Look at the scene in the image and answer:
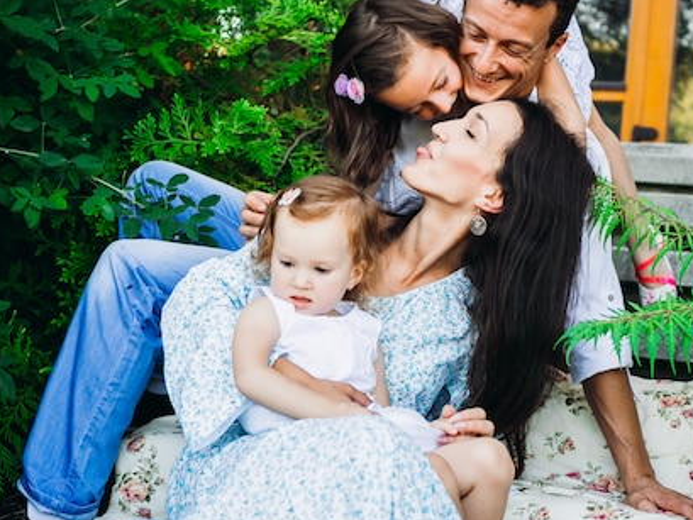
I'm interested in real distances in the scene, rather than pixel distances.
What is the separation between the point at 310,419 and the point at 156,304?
78 centimetres

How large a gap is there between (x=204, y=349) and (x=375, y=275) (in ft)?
1.63

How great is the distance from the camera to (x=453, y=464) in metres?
2.24

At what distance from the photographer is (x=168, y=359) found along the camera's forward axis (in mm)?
2594

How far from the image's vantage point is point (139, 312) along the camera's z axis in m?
2.80

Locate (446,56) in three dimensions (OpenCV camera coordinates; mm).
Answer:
(262, -532, 3028)

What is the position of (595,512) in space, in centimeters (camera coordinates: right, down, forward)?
(57, 58, 262)

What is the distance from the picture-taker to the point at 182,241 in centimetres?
314

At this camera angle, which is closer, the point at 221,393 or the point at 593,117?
the point at 221,393

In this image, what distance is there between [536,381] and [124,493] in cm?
105

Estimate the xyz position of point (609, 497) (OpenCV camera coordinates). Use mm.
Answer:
(642, 580, 2794)

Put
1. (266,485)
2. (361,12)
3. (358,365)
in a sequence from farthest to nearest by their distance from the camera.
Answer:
(361,12)
(358,365)
(266,485)

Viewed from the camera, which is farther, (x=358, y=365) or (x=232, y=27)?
(x=232, y=27)

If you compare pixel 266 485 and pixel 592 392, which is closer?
pixel 266 485

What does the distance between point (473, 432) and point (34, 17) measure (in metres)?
1.36

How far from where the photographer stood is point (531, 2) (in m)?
2.93

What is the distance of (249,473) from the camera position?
6.91 ft

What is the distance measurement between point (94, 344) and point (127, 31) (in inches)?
37.7

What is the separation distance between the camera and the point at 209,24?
3.46m

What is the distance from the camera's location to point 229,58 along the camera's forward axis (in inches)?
136

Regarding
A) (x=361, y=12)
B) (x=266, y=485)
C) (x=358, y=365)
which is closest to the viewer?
(x=266, y=485)

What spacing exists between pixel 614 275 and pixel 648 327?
2.58ft

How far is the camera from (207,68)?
11.6 feet
